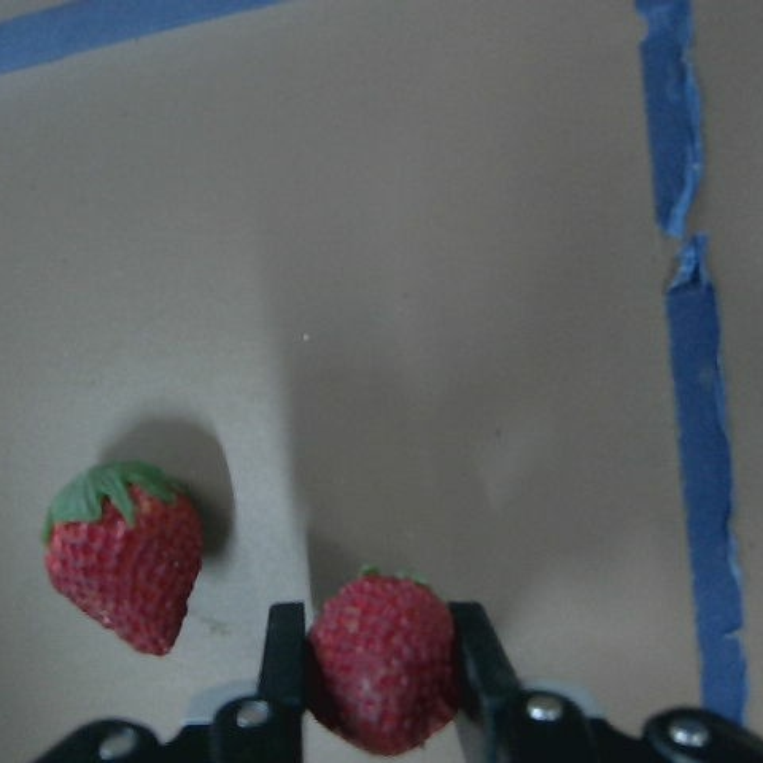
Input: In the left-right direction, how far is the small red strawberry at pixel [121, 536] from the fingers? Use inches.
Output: 2.0 left
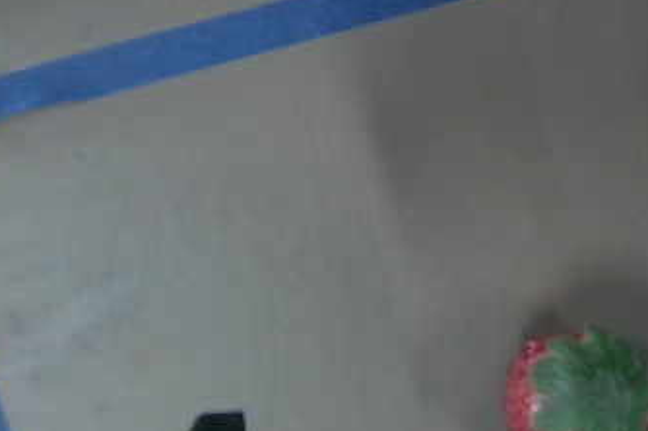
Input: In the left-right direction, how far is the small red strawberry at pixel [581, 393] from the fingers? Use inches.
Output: 0.6 right
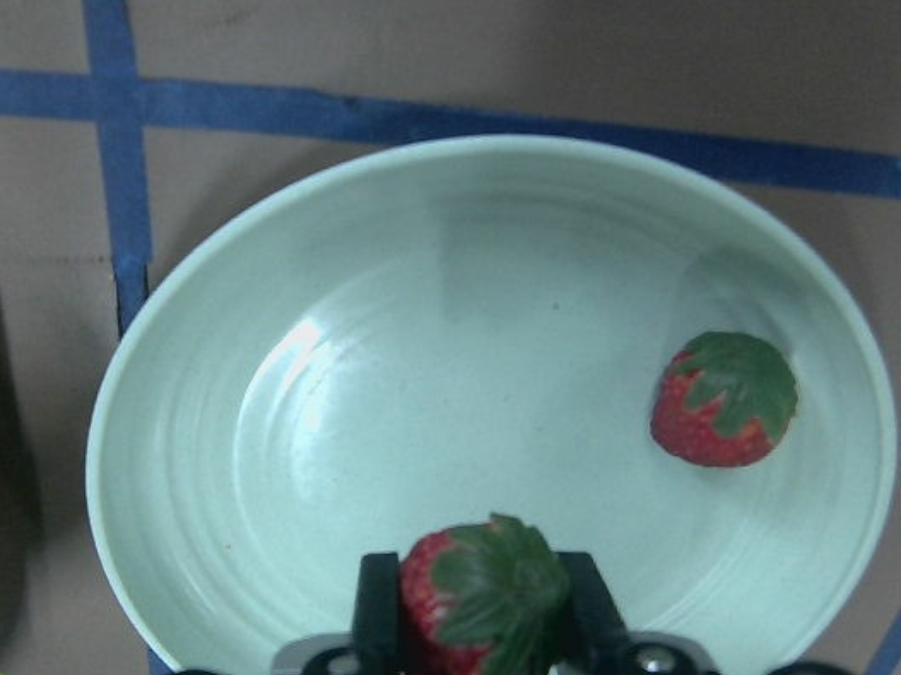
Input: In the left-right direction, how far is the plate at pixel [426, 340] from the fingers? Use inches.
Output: 0.5 left
